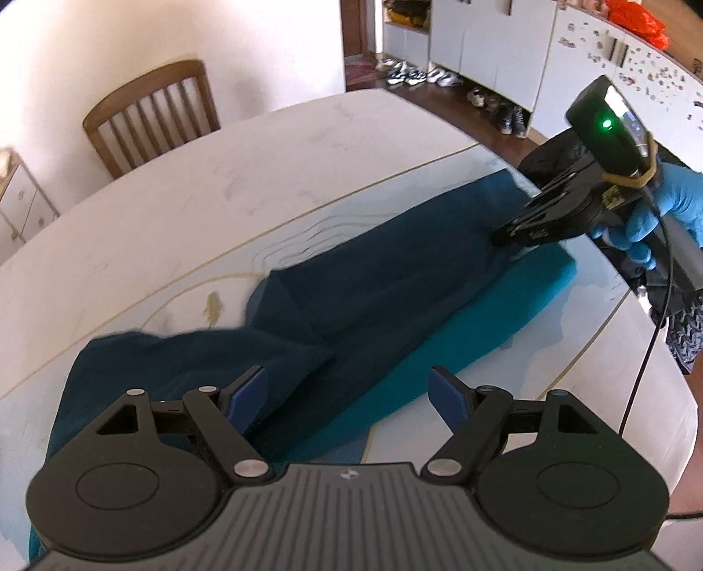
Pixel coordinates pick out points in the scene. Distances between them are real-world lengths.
the spot at pixel (255, 201) distance from the spot at pixel (246, 381):
26cm
the spot at pixel (203, 216) / the spot at pixel (136, 284) distance:
10cm
nearest to cam (the spot at pixel (246, 381)|the spot at pixel (203, 216)):
the spot at pixel (246, 381)
camera range to the spot at pixel (235, 263):
29cm
the spot at pixel (235, 263) ↔ the spot at pixel (376, 48) distance:
306cm
nearer the camera, the spot at pixel (136, 284) or the spot at pixel (376, 48):
the spot at pixel (136, 284)
the spot at pixel (255, 201) depth value:
33cm
depth of the spot at pixel (460, 258):
28cm
